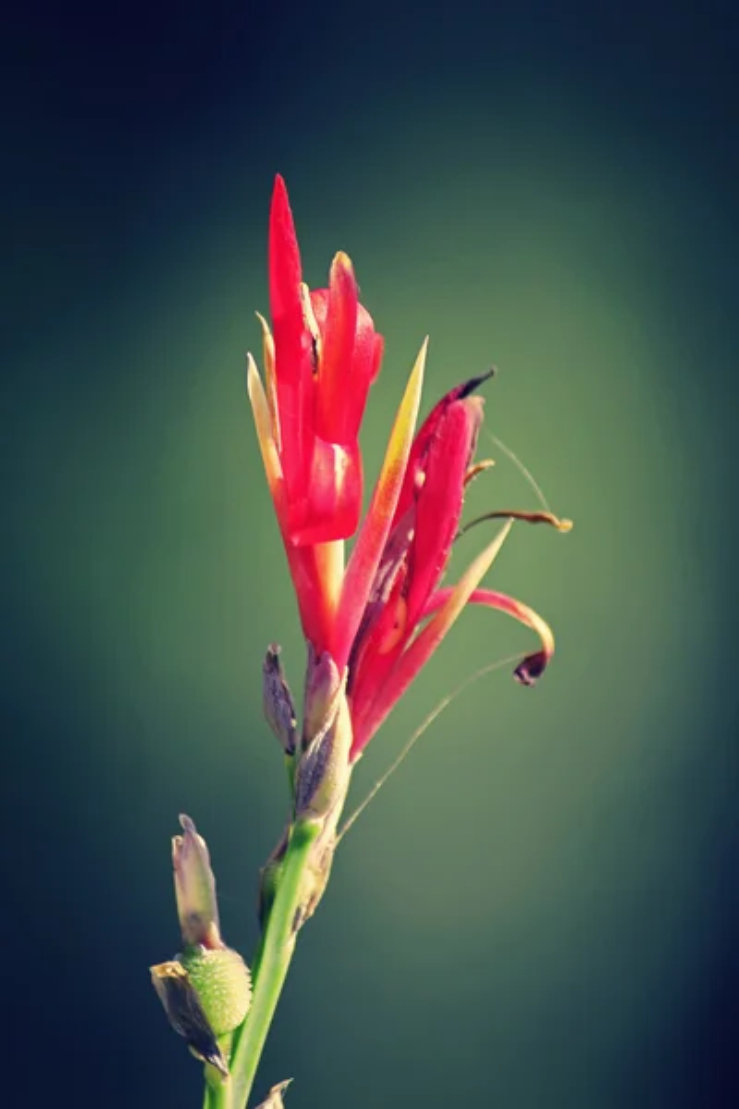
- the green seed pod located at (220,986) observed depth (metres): 0.26
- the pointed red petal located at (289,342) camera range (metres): 0.27
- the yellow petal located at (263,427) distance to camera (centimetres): 27
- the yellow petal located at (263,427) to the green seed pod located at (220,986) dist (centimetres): 8
